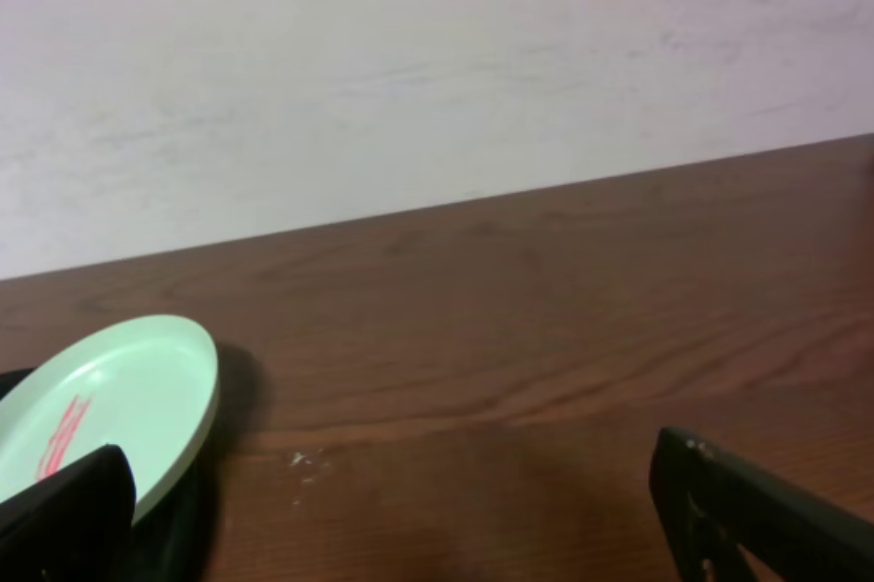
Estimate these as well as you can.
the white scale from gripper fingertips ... Not in this picture.
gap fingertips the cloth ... No cloth in this image.
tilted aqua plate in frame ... Yes.
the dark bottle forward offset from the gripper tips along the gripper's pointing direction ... Dark bottle not found.
